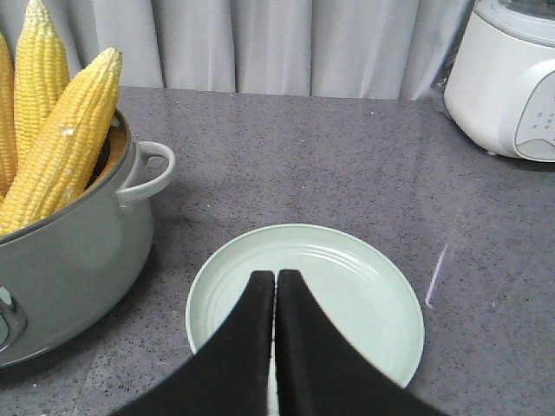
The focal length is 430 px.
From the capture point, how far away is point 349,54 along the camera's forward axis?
71.1 centimetres

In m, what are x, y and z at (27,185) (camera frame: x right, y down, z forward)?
(-0.197, -0.006, 0.339)

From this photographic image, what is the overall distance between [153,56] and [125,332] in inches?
19.21

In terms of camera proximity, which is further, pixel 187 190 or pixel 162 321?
pixel 187 190

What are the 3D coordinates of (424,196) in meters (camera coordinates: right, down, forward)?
(0.183, 0.003, 0.541)

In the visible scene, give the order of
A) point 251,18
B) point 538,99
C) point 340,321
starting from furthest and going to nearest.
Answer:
point 251,18 → point 538,99 → point 340,321

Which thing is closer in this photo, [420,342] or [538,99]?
[420,342]

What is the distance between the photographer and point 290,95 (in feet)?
2.465

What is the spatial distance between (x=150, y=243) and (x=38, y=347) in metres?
0.120

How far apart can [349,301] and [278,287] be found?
0.310 meters

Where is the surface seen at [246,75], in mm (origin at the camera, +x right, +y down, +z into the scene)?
(-55, -205, 743)

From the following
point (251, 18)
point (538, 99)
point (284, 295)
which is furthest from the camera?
point (251, 18)

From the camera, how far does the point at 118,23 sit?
676 mm

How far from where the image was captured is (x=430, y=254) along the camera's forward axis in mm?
462

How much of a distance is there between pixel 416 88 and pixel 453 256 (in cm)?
37.8

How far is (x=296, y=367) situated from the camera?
0.236 ft

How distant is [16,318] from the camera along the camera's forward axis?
292 millimetres

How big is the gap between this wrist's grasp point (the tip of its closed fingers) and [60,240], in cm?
22.8

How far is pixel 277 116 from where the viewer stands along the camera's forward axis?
2.267 ft

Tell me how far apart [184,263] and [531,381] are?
0.324 metres

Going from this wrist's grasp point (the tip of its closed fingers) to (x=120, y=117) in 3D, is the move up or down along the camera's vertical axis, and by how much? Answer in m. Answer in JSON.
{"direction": "up", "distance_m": 0.099}

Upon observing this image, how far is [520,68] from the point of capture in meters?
0.521

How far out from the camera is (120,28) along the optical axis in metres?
0.680

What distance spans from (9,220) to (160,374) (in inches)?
6.68

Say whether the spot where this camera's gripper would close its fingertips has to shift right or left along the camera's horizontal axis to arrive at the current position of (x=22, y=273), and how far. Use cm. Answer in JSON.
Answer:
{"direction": "left", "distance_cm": 16.8}

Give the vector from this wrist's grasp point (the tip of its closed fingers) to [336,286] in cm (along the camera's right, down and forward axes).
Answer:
(5.5, 5.8, 28.8)
